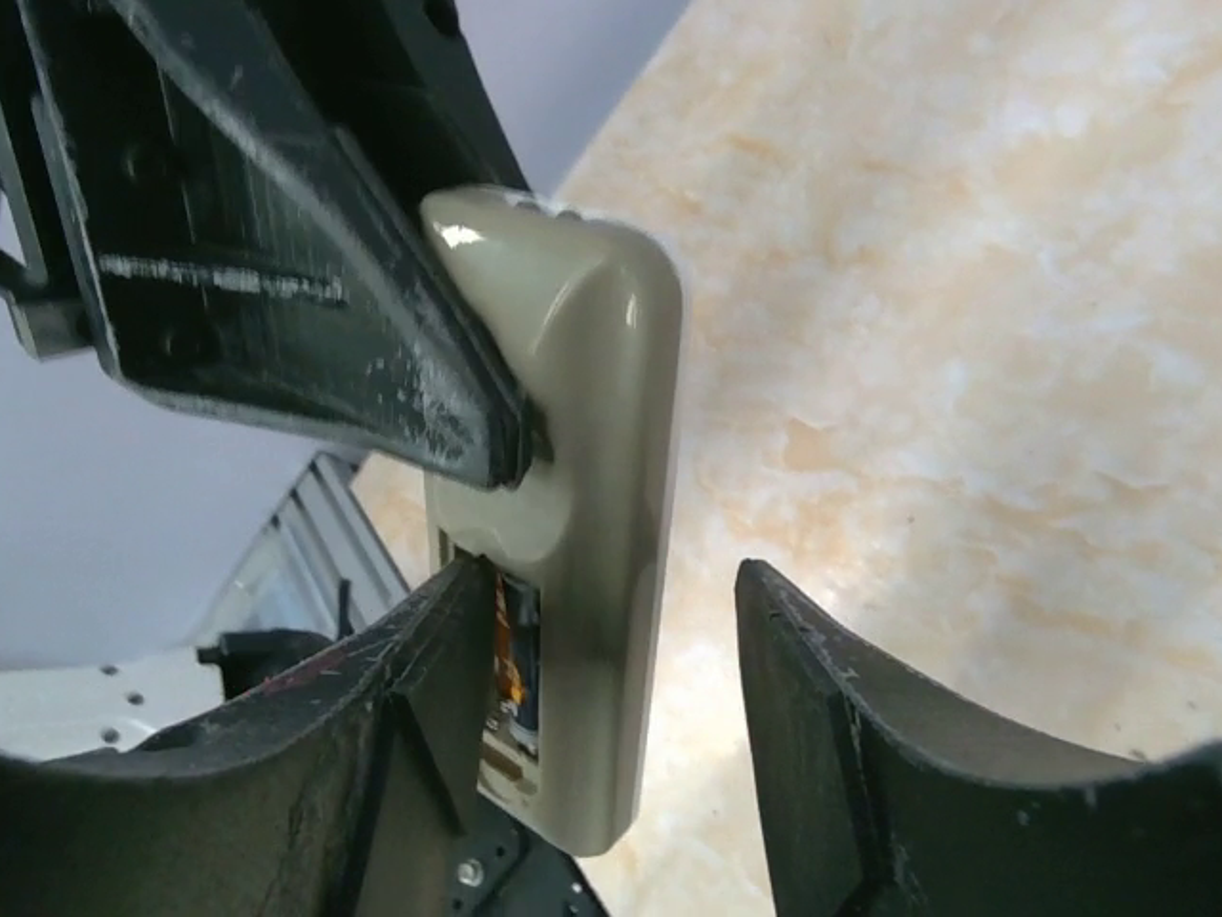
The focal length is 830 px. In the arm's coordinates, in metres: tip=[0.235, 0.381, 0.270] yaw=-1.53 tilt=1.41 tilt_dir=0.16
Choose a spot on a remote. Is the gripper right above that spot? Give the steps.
Remote: pixel (587, 381)
Spot straight below the gripper: (610, 577)
Offset right in the image ~ 0.024 m, ignoring height (the point only appears left of the landing spot because of the viewpoint)
Offset up in the image ~ 0.011 m
Image right, in the arm's axes = (cos(yaw), sin(yaw)) = (cos(-1.53), sin(-1.53)) = (0.041, -0.999)
Image up, in the arm's axes = (-sin(yaw), cos(yaw)) = (0.999, 0.041)
Move = offset right * image right + offset up * image up = 0.024 * (0.041, -0.999) + 0.011 * (0.999, 0.041) = (0.012, -0.024) m
Target = tip + move = (0.235, 0.381) + (0.012, -0.024) = (0.247, 0.357) m
Distance to move = sqrt(0.012**2 + (-0.024)**2) = 0.027 m
Lined up (within 0.02 m)? 0.027 >= 0.02, so no
